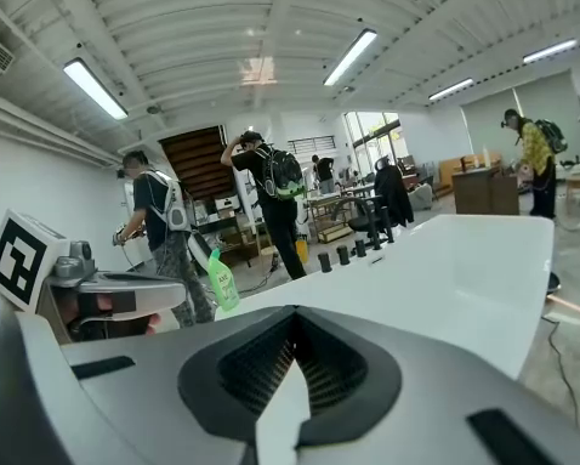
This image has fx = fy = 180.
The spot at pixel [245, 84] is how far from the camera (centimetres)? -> 213 cm from the camera.
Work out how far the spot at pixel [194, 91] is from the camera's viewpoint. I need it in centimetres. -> It's 192 cm away.
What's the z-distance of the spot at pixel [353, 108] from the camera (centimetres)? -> It's roughly 351 cm from the lens.
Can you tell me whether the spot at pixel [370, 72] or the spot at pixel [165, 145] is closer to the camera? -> The spot at pixel [370, 72] is in front.
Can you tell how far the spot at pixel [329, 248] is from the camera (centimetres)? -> Looks like 275 cm.
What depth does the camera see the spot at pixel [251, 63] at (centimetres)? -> 189 cm from the camera.
